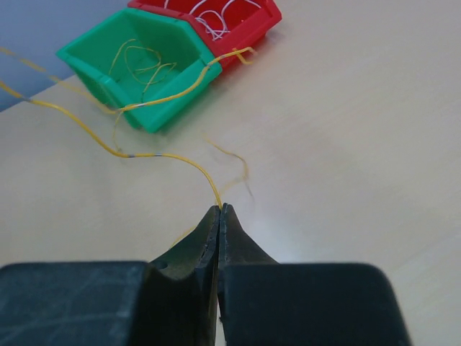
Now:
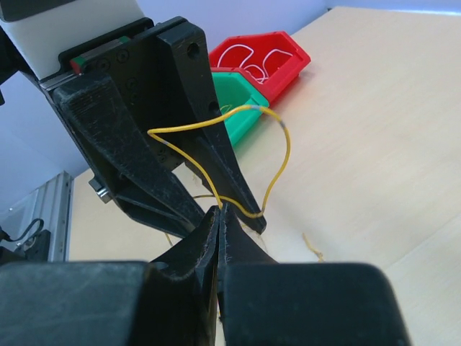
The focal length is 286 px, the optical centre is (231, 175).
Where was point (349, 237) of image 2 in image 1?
hidden
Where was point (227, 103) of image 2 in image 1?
[172, 60]
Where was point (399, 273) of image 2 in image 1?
hidden
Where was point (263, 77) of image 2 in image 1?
[223, 29]
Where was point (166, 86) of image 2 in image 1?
out of view
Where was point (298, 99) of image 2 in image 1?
[259, 66]
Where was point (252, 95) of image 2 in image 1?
[201, 55]
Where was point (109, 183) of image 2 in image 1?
moved
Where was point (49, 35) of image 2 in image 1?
moved
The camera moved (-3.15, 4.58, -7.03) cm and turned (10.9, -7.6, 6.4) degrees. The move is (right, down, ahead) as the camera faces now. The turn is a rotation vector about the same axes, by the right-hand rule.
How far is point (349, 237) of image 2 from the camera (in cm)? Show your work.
In image 1: hidden, so can't triangulate
Depth ~ 26.7 cm
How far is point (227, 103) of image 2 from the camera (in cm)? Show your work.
In image 1: (172, 60)
Lens distortion: small
Corrected for the turn = (172, 60) rotated by (-10.9, 7.6, -6.4) degrees = (204, 126)
Parallax in x = 204 - 227 = -23 px
Pixels from centre = 204 - 231 = -27 px
Depth = (focal length * move right - pixels from centre * move ahead) / parallax = (286 * (-3.15) - (-27) * (-7.03)) / (-23) = (-900.9 - 189.81) / (-23) = -1090.71 / (-23) = 47.4 cm
